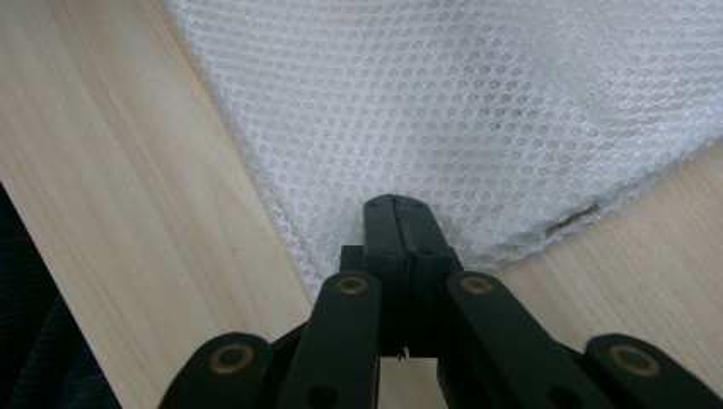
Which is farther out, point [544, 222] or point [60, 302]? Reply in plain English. Between point [544, 222] and point [60, 302], the greater distance from the camera belongs to point [60, 302].
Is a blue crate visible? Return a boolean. False
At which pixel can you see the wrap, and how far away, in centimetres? [476, 103], 10 cm
